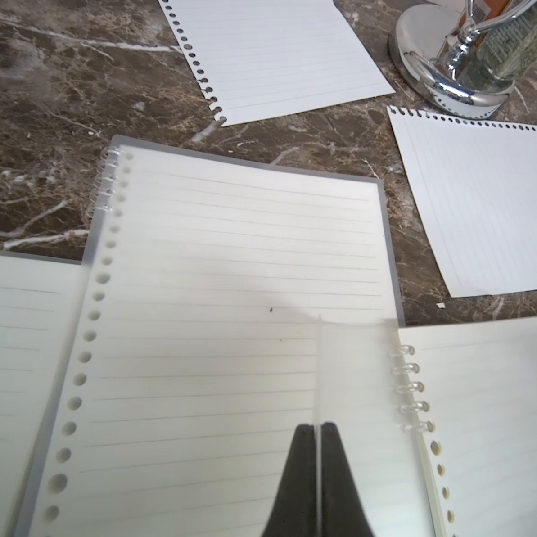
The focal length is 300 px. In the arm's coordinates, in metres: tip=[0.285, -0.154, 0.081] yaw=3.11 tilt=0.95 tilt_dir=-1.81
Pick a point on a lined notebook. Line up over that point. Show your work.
Lined notebook: pixel (522, 477)
Going straight down, the gripper lands at: (276, 434)
Offset right in the picture ≈ 0.149 m
Offset up in the picture ≈ -0.022 m
Picture right, in the arm's axes = (cos(yaw), sin(yaw)) = (cos(3.11), sin(3.11)) = (-1.000, 0.032)
Picture up, in the arm's axes = (-sin(yaw), cos(yaw)) = (-0.032, -1.000)
Move = offset right * picture right + offset up * picture up = 0.149 * (-1.000, 0.032) + (-0.022) * (-0.032, -1.000) = (-0.148, 0.027) m
New position = tip + move = (0.285, -0.154) + (-0.148, 0.027) = (0.137, -0.127) m
Length of the move = sqrt((-0.148)^2 + 0.027^2) = 0.150 m
Lined up before the move (within 0.02 m)? 0.150 >= 0.02, so no
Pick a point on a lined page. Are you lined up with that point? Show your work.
Lined page: pixel (279, 59)
Going straight down, the gripper lands at: (276, 434)
Offset right in the picture ≈ -0.012 m
Offset up in the picture ≈ 0.283 m
Picture right, in the arm's axes = (cos(yaw), sin(yaw)) = (cos(3.11), sin(3.11)) = (-1.000, 0.032)
Picture up, in the arm's axes = (-sin(yaw), cos(yaw)) = (-0.032, -1.000)
Move = offset right * picture right + offset up * picture up = -0.012 * (-1.000, 0.032) + 0.283 * (-0.032, -1.000) = (0.003, -0.283) m
New position = tip + move = (0.285, -0.154) + (0.003, -0.283) = (0.288, -0.437) m
Length of the move = sqrt(0.003^2 + (-0.283)^2) = 0.283 m
Lined up (within 0.02 m)? 0.283 >= 0.02, so no
